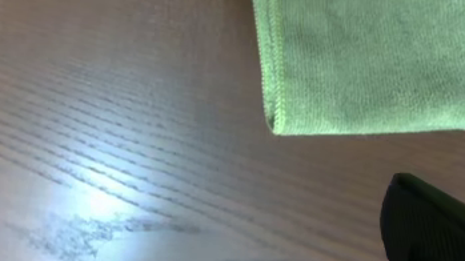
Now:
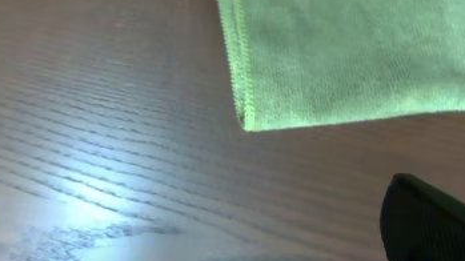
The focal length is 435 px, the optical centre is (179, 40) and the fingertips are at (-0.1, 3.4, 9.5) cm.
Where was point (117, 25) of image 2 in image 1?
[150, 21]
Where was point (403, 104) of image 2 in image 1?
[437, 119]
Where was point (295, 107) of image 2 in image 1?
[326, 113]
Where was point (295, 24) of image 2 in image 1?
[331, 30]
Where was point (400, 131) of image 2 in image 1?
[431, 145]
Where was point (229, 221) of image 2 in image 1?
[249, 224]
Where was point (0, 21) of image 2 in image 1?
[35, 9]
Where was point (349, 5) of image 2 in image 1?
[388, 15]
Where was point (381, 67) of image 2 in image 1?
[417, 79]
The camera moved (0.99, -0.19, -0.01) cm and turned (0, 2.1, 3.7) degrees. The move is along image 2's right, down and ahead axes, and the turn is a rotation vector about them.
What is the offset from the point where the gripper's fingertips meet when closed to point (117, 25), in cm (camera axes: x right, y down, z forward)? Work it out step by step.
Match in image 1: (150, 21)
Lens distortion: small
With the camera's turn undone = (150, 21) rotated by (0, -2.1, -3.7) degrees = (133, 23)
Parallax in x = 133 - 117 = 16 px
Pixels from centre = 133 - 179 = -46 px
Depth = (focal length * move right - pixels from centre * move ahead) / parallax = (435 * 0.99 - (-46) * (-0.01)) / 16 = (430.65 - 0.46) / 16 = 430.19 / 16 = 26.9 cm
Right of the camera = (x - centre x) * depth / focal length = (117 - 179) * 26.9 / 435 = -3.8 cm
Down from the camera = (y - centre y) * depth / focal length = (25 - 40) * 26.9 / 435 = -0.9 cm
Offset = (right, down, depth) - fingertips = (-3.8, -0.9, 26.9) - (-0.1, 3.4, 9.5) = (-3.7, -4.3, 17.4) cm
Between the fingers? no
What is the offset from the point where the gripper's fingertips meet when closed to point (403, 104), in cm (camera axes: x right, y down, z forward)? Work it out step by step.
Match in image 1: (437, 119)
Lens distortion: small, but the parallax is too slight for a reliable depth
Depth: about 22.7 cm
Right of the camera = (x - centre x) * depth / focal length = (403 - 179) * 22.7 / 435 = 11.7 cm
Down from the camera = (y - centre y) * depth / focal length = (104 - 40) * 22.7 / 435 = 3.3 cm
Offset = (right, down, depth) - fingertips = (11.7, 3.3, 22.7) - (-0.1, 3.4, 9.5) = (11.8, -0.1, 13.2) cm
Between the fingers? no
